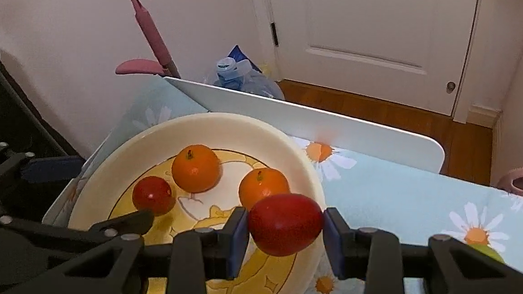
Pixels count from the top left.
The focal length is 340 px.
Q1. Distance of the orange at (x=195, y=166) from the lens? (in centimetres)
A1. 25.2cm.

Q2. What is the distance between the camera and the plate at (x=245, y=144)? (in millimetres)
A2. 278mm.

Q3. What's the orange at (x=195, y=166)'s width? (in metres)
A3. 0.039m.

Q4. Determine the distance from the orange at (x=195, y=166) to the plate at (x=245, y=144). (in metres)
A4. 0.048m.

